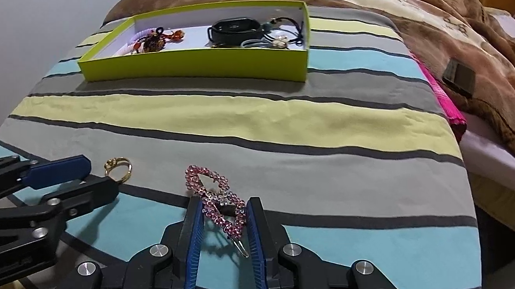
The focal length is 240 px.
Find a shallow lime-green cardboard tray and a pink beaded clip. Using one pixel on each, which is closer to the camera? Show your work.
Shallow lime-green cardboard tray: pixel (227, 62), depth: about 21.0 cm
Pink beaded clip: pixel (225, 196), depth: about 13.2 cm
Comparison: 13.2 < 21.0
Closer: pink beaded clip
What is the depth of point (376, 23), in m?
0.280
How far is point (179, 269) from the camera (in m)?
0.069
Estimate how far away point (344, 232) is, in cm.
11.5
